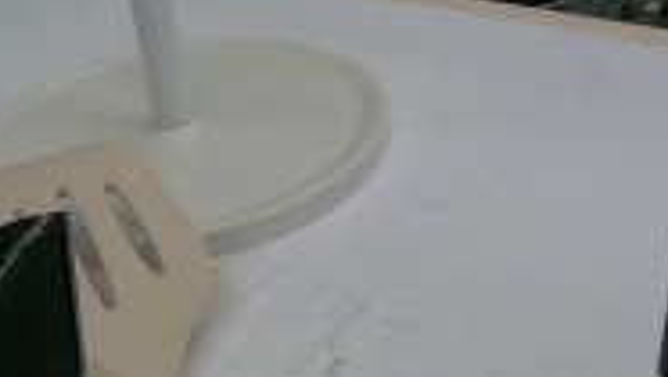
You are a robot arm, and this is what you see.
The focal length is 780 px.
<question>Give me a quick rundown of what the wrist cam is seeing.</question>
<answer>It's a slightly blurry view of a white, scuffed work surface. A pale round base with an upright post stands toward the upper left, and a beige slotted spatula head is in front of it at the lower left. Dark shapes that may be the gripper's fingers show at the left and right edges, and there's a light tan edge along the top right.</answer>
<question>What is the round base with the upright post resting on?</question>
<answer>It's resting on a white, slightly marked tabletop.</answer>
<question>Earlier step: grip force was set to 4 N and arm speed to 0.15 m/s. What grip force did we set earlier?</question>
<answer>Grip force was set to 4 N.</answer>
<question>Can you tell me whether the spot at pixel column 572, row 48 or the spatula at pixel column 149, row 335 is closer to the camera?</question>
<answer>The spatula at pixel column 149, row 335</answer>
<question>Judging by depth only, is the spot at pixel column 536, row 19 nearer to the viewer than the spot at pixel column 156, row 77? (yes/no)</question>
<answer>No</answer>
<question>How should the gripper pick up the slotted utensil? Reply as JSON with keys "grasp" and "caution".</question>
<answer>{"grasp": "close the jaws across a solid edge of the head or on its handle if reachable, away from the slots", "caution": "lift gently so it doesn't knock the round stand beside it"}</answer>
